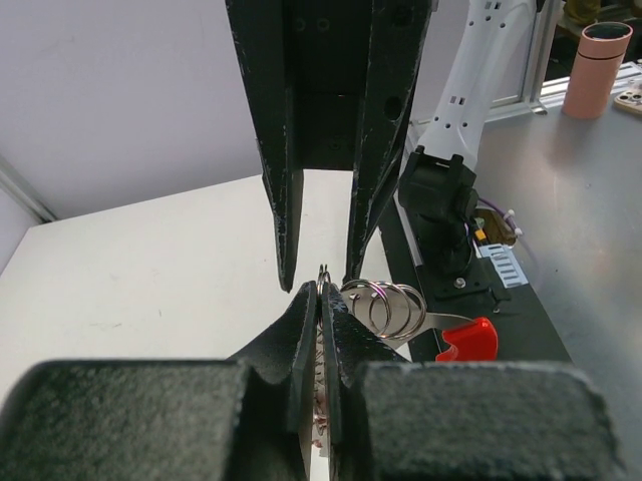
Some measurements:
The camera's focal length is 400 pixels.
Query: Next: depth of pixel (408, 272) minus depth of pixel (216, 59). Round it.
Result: -10 centimetres
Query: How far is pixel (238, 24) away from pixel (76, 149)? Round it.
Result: 74 centimetres
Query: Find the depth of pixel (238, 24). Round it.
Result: 15 centimetres
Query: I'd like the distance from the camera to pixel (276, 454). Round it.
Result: 5 centimetres
